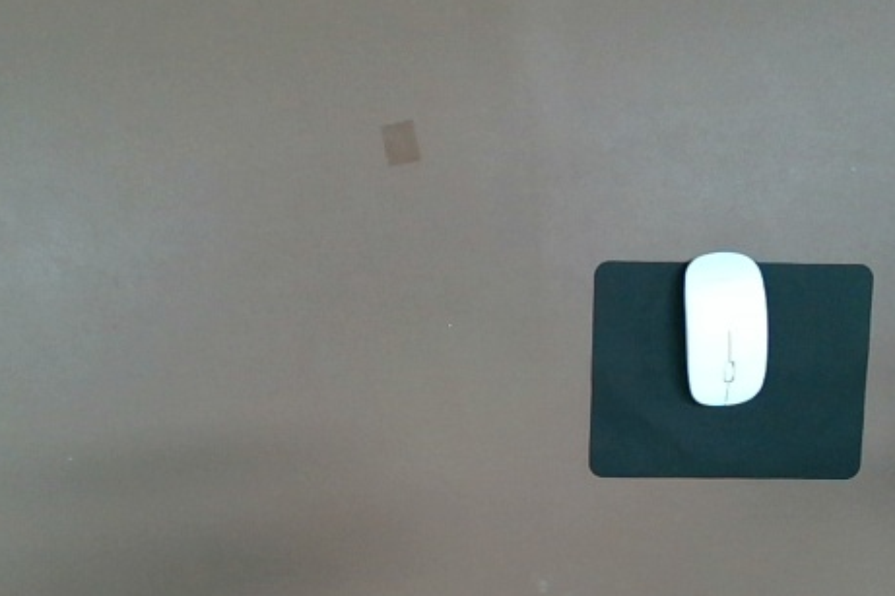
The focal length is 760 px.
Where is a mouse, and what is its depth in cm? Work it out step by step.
Location: (727, 301)
Opposite edges: (723, 253), (729, 404)
Apparent span = √((729 - 723)² + (404 - 253)²) = 151 px
Real span ≈ 11.0 cm
Depth = focal length × real span / apparent span = 760 × 11.0 / 151 = 55.4 cm
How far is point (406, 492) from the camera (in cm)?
57.5
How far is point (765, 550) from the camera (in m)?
0.578
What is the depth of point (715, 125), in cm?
54.4
